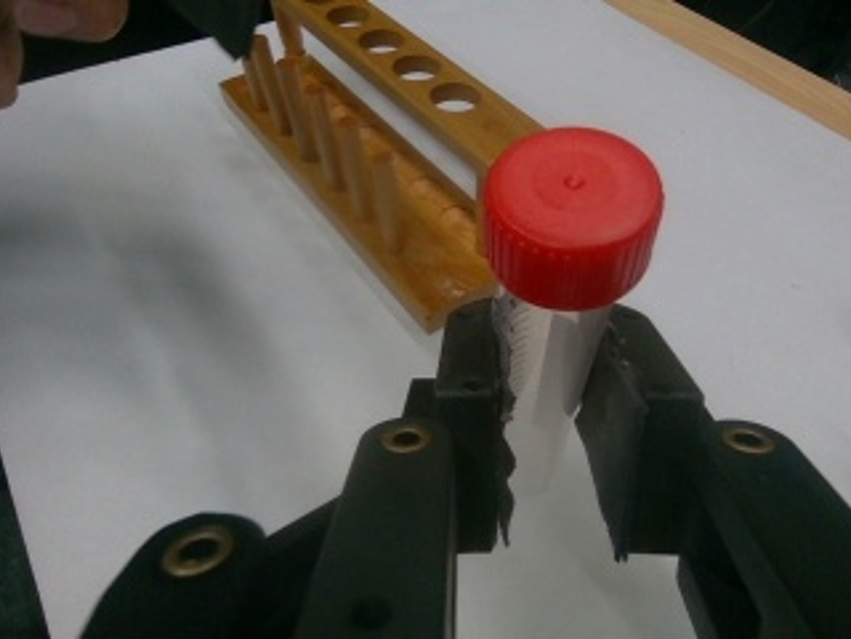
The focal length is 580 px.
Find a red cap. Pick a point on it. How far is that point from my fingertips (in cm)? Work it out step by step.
Where the fingertips would meet: at (531, 352), depth ≈ 11.2 cm
Red cap: at (575, 190), depth ≈ 5.5 cm
Ahead = object depth - fingertip depth = 5.5 - 11.2 = -5.7 cm
Right of the fingertips ≈ 0.0 cm
Down from the fingertips ≈ -1.9 cm
Straight-line distance = √(ahead² + right² + down²) = √((-5.7)² + 0.0² + (-1.9)²) = 6.0 cm
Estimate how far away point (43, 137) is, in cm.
35.9
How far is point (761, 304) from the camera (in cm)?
30.0
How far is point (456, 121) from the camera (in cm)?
24.2
